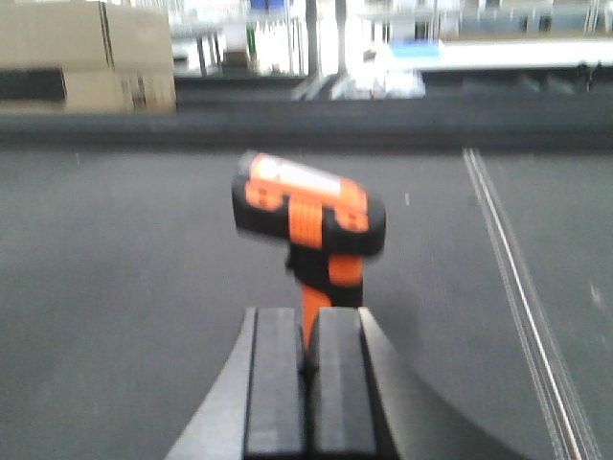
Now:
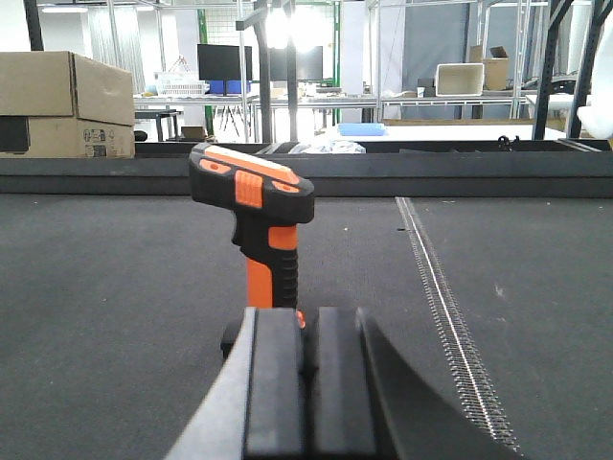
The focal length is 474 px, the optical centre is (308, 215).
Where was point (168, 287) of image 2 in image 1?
[214, 278]
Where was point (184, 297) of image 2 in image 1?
[232, 294]
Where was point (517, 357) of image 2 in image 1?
out of view
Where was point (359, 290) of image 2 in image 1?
[427, 289]
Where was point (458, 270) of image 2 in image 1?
[543, 262]
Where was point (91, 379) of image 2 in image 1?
[136, 408]
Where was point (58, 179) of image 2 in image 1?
[99, 134]
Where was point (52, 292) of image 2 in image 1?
[95, 284]
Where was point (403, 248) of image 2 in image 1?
[475, 228]
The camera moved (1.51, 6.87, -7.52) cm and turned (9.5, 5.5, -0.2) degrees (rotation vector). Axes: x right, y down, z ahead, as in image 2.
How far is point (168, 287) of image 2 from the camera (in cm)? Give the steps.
In image 1: (214, 278)
Lens distortion: small
With the camera's turn undone = (214, 278) rotated by (-9.5, -5.5, 0.2) degrees = (161, 363)
Parallax in y = 363 - 287 = 76 px
Pixels from centre = 363 - 215 = 148 px
Depth = (focal length * move down - pixels from centre * move ahead) / parallax = (474 * 6.87 - 148 * (-7.52)) / 76 = (3256.38 - (-1112.96)) / 76 = 4369.34 / 76 = 57.5 cm
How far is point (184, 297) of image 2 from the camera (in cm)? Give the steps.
In image 1: (232, 294)
Lens distortion: small
With the camera's turn undone = (232, 294) rotated by (-9.5, -5.5, 0.2) degrees = (179, 380)
Parallax in y = 380 - 297 = 83 px
Pixels from centre = 380 - 215 = 165 px
Depth = (focal length * move down - pixels from centre * move ahead) / parallax = (474 * 6.87 - 165 * (-7.52)) / 83 = (3256.38 - (-1240.8)) / 83 = 4497.18 / 83 = 54.2 cm
